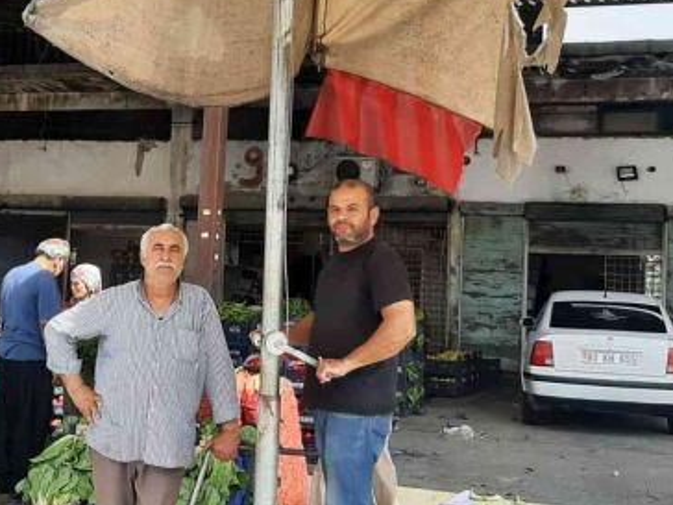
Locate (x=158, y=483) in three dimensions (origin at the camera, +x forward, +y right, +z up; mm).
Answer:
(4262, -794, -1024)

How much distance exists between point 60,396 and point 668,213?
11.4 metres

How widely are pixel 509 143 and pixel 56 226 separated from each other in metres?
16.5

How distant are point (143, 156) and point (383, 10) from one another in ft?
50.0

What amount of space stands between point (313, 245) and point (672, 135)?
6543 mm

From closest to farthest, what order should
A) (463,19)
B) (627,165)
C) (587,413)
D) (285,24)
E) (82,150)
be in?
(285,24), (463,19), (587,413), (627,165), (82,150)

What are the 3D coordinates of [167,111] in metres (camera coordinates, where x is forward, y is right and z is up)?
(18.92, -3.40, 2.83)

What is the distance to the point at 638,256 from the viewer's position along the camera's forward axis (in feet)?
54.2

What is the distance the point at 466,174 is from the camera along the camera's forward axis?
56.3ft

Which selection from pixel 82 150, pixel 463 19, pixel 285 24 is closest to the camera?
pixel 285 24

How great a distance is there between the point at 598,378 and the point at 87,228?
460 inches

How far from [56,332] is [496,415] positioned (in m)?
9.24

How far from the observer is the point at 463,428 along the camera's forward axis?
11.3m

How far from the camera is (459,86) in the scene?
14.1 feet

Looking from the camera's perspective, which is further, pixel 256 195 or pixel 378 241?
pixel 256 195

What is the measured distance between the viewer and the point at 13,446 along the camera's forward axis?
282 inches

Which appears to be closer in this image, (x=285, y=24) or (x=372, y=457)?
(x=285, y=24)

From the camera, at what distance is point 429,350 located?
16.9 metres

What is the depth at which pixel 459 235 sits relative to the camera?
1710 cm

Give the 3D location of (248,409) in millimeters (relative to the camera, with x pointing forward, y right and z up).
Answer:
(6612, -607, -1075)

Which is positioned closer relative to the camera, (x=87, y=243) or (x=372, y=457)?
(x=372, y=457)

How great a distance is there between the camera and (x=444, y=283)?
17318mm

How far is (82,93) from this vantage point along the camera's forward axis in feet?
63.7
